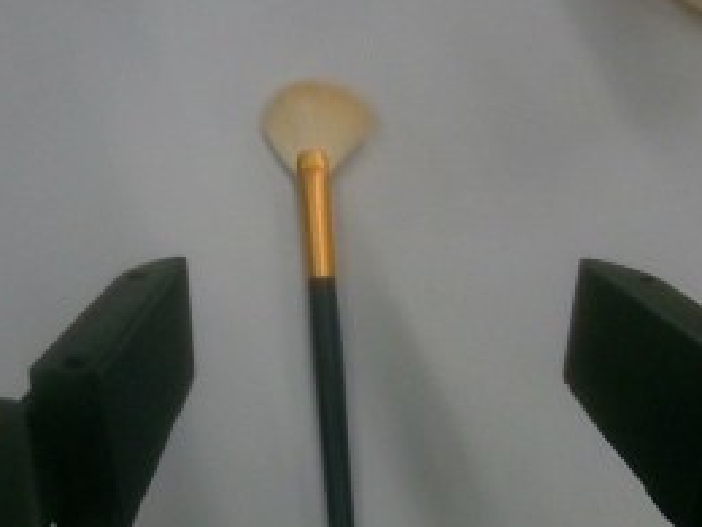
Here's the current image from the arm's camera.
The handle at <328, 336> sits one hundred fifty-eight millimetres from the camera.
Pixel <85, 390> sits sixty-four millimetres from the camera.
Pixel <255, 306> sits one hundred sixty-three millimetres from the camera.
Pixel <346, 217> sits one hundred sixty-nine millimetres from the camera.
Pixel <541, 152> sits one hundred seventy-eight millimetres from the camera.
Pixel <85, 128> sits one hundred sixty-five millimetres from the camera.
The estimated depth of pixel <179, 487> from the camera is one hundred fifty-four millimetres.
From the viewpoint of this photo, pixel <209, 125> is one hundred sixty-eight millimetres away.
